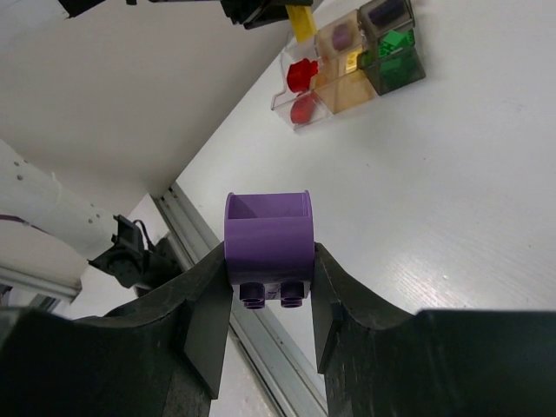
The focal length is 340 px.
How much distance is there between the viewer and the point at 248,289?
130mm

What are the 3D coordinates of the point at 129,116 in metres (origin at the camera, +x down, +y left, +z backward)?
(-0.195, 0.342, -0.740)

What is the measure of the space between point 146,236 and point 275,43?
1.815 ft

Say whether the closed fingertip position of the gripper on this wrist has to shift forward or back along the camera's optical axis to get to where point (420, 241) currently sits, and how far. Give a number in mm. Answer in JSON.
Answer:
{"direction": "forward", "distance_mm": 232}

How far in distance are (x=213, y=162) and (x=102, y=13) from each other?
0.348 metres

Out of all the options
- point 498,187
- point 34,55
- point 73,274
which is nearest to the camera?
point 498,187

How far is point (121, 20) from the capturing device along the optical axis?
0.662 m

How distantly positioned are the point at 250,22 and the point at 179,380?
0.439m

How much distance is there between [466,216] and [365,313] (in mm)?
341

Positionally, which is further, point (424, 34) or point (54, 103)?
point (54, 103)

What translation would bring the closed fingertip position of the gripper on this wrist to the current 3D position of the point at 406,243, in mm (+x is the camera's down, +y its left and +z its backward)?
(24, -144, -241)

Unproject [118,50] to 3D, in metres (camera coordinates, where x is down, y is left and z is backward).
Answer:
(-0.313, 0.337, -0.680)

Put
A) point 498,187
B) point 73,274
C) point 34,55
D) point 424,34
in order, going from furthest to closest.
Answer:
point 73,274 > point 34,55 > point 424,34 > point 498,187

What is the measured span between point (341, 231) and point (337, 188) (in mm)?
72

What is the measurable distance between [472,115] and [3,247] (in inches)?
35.44

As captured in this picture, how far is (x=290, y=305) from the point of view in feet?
0.465

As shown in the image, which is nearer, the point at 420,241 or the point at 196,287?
the point at 196,287

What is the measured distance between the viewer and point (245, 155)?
67.2cm

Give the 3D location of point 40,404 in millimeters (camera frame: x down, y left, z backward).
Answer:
(21, 27, -37)

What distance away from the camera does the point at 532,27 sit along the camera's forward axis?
1.399ft

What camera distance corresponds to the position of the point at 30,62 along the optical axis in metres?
0.618

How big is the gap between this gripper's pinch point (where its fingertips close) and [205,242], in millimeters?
494

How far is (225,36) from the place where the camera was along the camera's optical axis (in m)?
0.774

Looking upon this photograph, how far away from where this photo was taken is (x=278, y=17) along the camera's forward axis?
0.447 m

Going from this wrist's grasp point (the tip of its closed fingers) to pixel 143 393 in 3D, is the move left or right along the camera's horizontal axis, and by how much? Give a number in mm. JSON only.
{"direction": "left", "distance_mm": 19}

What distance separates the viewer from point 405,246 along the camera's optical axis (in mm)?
389

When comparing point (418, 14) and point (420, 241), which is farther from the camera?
point (418, 14)
